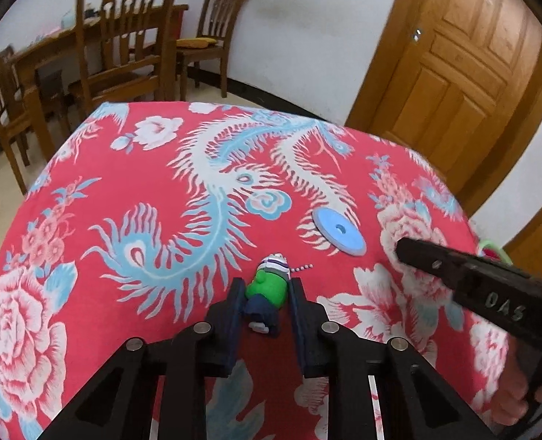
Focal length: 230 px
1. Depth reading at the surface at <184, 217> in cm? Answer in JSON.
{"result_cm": 15.6}
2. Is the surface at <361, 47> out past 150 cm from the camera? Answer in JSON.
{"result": false}
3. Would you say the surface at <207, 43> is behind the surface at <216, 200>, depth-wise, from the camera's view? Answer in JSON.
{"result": true}
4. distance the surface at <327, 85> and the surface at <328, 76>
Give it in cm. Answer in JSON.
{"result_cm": 6.6}
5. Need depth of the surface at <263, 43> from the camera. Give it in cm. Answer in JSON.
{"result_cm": 119.7}
